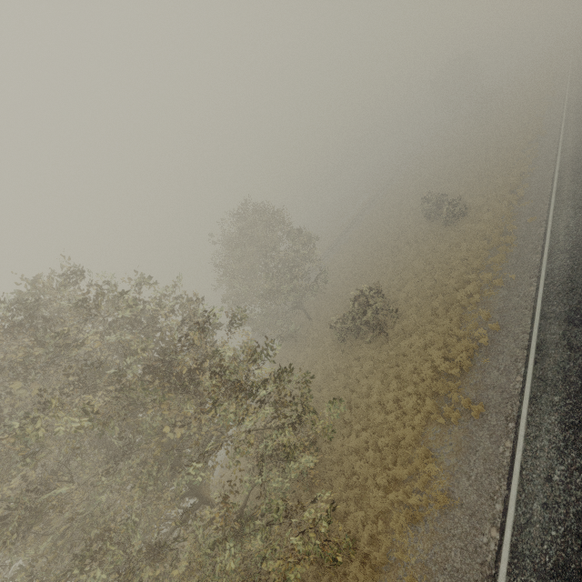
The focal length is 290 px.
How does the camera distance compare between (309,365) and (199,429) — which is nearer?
(199,429)

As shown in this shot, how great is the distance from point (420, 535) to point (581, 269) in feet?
45.9

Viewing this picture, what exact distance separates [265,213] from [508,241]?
59.4ft

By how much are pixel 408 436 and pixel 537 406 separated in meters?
5.08

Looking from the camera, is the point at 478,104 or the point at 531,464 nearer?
the point at 531,464

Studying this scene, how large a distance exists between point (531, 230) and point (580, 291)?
771 cm

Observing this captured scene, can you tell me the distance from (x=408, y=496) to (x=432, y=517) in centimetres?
115

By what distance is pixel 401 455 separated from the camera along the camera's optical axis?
43.0ft

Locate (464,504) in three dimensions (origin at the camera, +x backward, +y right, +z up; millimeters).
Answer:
(-10055, 5986, -7368)

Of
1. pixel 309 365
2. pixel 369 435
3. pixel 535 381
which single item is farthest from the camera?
pixel 309 365

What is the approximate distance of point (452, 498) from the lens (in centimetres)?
1041

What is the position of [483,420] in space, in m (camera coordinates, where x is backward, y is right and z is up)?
(-11.80, 7.80, -5.26)

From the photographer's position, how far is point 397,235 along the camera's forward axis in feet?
113

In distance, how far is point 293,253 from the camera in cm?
2702

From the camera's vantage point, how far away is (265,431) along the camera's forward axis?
53.5ft

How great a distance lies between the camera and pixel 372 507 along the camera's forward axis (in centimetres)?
1220

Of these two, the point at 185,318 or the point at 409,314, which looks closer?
the point at 185,318

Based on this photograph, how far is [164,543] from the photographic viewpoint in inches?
355

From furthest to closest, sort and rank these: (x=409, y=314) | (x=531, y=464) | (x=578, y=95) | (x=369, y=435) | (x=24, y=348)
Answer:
(x=578, y=95) > (x=409, y=314) > (x=369, y=435) > (x=531, y=464) > (x=24, y=348)

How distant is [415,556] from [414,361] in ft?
29.3

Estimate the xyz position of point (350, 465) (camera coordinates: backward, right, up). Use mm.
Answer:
(-14125, 2891, -8453)

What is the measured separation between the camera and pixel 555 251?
16.1 metres

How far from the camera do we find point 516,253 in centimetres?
1841
